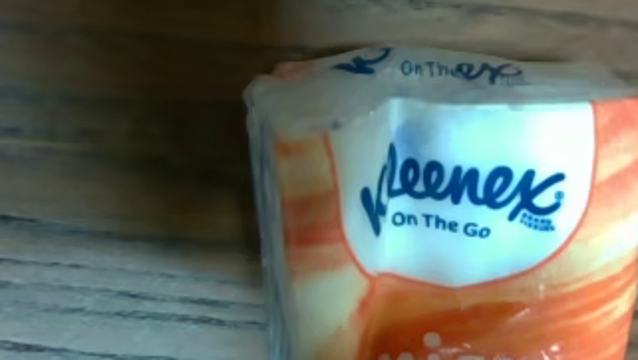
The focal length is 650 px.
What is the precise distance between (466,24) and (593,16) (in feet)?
0.071

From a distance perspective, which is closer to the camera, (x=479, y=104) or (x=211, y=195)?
(x=479, y=104)

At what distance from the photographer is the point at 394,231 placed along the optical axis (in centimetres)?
8.5

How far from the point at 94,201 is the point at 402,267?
48 millimetres

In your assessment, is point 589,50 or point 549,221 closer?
point 549,221

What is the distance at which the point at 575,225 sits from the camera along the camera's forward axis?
8.4 cm

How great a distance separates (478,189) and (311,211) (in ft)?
0.071

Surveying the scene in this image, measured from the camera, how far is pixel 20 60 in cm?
9.0

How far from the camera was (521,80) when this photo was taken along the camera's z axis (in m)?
0.090

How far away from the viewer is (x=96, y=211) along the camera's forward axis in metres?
0.099

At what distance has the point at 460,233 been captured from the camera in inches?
3.31

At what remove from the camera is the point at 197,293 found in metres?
0.107

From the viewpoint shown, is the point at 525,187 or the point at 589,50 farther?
the point at 589,50

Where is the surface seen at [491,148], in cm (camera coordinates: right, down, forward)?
(2.2, -0.4, 8.1)

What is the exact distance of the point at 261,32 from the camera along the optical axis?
0.309 feet

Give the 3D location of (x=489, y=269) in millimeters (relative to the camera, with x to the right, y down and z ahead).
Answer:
(23, 12, 85)

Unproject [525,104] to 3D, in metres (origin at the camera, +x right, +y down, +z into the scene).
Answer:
(0.026, -0.009, 0.080)

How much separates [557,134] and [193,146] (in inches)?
2.05

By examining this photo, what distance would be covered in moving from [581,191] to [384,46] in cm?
3.6

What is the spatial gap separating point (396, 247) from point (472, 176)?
0.53 inches

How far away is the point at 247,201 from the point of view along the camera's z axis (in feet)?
0.339
